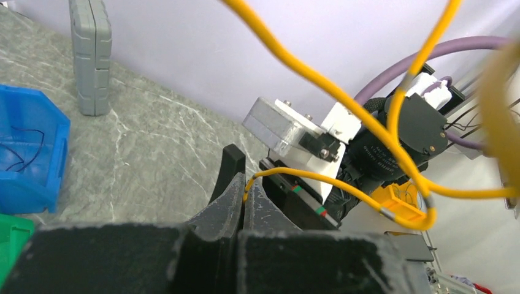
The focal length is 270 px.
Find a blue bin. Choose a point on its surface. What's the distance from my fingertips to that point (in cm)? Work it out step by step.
Where the fingertips would meet: pixel (248, 179), depth ≈ 14.9 cm
Blue bin: pixel (35, 125), depth ≈ 40.9 cm
Ahead = object depth − fingertip depth = 40.9 − 14.9 = 26.0 cm
Right of the fingertips ≈ -34.4 cm
Down from the fingertips ≈ -5.4 cm
Straight-line distance = √(ahead² + right² + down²) = √(26.0² + (-34.4)² + (-5.4)²) = 43.5 cm
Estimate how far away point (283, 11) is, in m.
0.56
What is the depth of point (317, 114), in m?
0.72
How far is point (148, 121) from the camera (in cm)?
58.2
